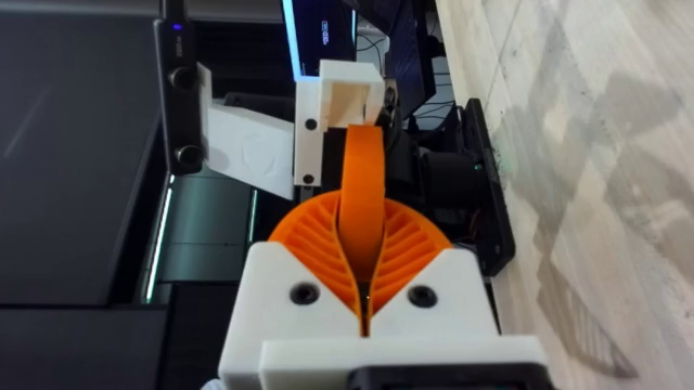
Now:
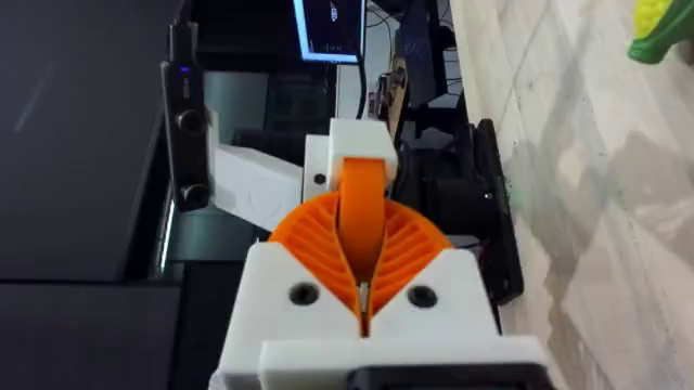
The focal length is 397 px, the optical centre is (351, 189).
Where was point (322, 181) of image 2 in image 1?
[312, 122]
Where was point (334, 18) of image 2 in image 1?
[325, 42]
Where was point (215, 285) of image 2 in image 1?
[203, 305]
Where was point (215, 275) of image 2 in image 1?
[203, 295]
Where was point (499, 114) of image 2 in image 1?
[486, 90]
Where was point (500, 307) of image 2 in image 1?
[493, 279]
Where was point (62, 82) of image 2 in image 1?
[54, 105]
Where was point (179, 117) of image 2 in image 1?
[171, 76]
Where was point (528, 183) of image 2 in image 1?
[516, 147]
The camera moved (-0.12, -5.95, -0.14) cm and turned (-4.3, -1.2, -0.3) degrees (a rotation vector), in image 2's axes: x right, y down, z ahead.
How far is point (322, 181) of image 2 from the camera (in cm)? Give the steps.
In image 1: (312, 122)
Lens distortion: small
Without the rotation = (312, 122) rotated by (4.3, 1.2, 0.3) degrees = (320, 91)
Parallax in y = 91 − 181 = -90 px
Pixels from centre = 91 − 189 = -98 px
Depth = (focal length × move down − pixels from centre × move ahead) / parallax = (397 × (-5.95) − (-98) × (-0.14)) / (-90) = (-2362.15 − 13.72) / (-90) = -2375.87 / (-90) = 26.4 cm
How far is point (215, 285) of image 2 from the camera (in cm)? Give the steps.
In image 1: (203, 305)
Lens distortion: small
Without the rotation = (203, 305) rotated by (4.3, 1.2, 0.3) degrees = (215, 272)
Parallax in y = 272 − 285 = -13 px
Pixels from centre = 272 − 189 = 83 px
Depth = (focal length × move down − pixels from centre × move ahead) / parallax = (397 × (-5.95) − 83 × (-0.14)) / (-13) = (-2362.15 − (-11.62)) / (-13) = -2350.53 / (-13) = 180.8 cm
